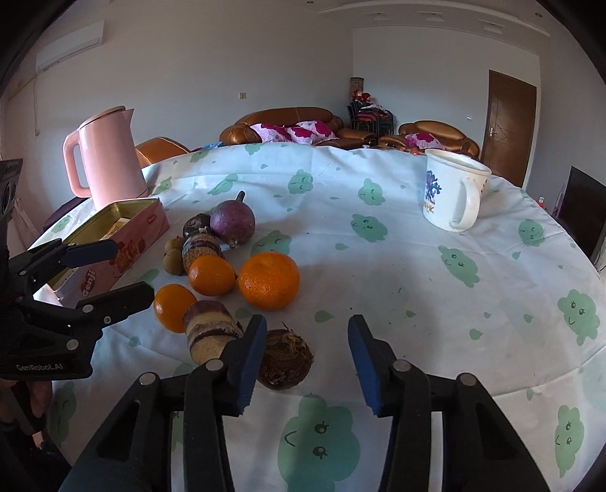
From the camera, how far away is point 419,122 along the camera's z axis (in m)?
2.965

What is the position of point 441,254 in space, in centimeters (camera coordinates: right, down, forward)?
(15.2, -0.7, 23.0)

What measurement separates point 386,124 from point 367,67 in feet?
4.381

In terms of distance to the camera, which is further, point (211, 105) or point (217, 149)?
point (211, 105)

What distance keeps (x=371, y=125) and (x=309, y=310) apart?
4.054 metres

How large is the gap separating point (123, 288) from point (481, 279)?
0.307 m

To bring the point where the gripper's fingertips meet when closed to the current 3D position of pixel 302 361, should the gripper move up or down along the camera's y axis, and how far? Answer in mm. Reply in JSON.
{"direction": "down", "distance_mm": 22}

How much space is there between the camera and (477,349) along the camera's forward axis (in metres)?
0.136

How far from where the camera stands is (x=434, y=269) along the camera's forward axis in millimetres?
211

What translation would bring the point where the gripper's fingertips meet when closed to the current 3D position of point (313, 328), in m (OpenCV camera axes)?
(0.004, 0.013, 0.035)

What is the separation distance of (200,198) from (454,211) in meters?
0.405

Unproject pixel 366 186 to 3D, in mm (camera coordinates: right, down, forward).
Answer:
(101, -124, 366)

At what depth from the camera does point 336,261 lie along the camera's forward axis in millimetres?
223

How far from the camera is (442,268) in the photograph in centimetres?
21.3

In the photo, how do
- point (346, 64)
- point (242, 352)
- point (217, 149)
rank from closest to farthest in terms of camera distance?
point (242, 352) → point (217, 149) → point (346, 64)

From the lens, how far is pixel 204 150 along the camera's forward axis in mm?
455

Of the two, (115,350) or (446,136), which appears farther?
(446,136)

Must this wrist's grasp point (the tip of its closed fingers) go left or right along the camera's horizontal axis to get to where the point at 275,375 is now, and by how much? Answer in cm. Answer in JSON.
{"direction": "left", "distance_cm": 1.8}

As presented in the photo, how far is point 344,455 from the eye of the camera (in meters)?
0.092

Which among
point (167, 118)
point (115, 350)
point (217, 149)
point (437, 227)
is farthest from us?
point (167, 118)

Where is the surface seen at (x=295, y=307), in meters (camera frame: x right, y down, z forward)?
(-0.008, 0.037, 0.180)

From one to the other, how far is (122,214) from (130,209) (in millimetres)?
33

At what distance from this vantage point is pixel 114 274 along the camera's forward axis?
0.667 feet

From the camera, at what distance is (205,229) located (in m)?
0.220

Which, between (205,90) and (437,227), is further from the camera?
(205,90)

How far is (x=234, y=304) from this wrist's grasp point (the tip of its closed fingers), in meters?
0.082

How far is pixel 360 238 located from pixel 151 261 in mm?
246
